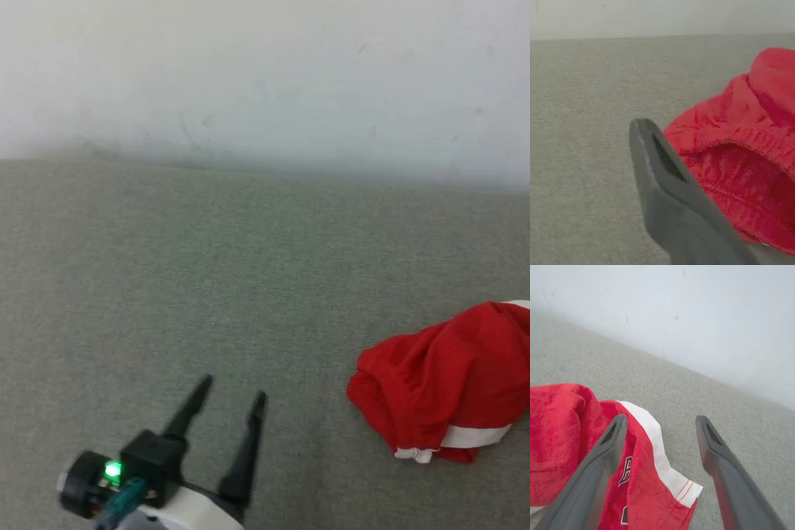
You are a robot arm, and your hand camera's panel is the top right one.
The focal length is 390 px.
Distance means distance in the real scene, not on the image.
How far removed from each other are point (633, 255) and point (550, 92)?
163 millimetres

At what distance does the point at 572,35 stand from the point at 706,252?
0.56 m

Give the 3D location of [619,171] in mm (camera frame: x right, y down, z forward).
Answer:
(-29, 26, 267)

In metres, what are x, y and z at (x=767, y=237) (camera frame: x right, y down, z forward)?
(0.052, 0.054, 0.231)

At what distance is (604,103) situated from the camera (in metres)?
0.33

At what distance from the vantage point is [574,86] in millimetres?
342

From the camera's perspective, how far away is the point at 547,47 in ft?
1.33

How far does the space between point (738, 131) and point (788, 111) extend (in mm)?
33

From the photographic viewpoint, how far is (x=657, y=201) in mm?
83

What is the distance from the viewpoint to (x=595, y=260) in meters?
0.21

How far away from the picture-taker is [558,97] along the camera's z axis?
12.70 inches

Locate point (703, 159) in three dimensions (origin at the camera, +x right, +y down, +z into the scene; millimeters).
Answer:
(23, 15, 245)

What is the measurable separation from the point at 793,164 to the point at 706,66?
0.24 m

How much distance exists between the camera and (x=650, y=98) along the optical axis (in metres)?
0.35

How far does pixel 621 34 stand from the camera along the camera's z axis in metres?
0.63

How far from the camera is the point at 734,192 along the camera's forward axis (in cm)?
23.6

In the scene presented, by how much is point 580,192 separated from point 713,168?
0.263ft

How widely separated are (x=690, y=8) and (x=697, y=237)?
627 millimetres
